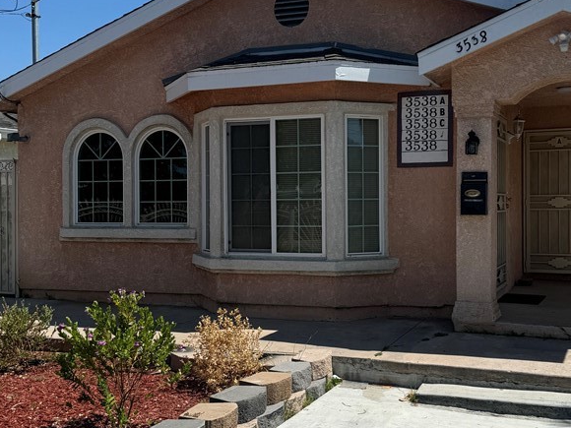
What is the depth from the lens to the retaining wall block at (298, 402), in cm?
606.2
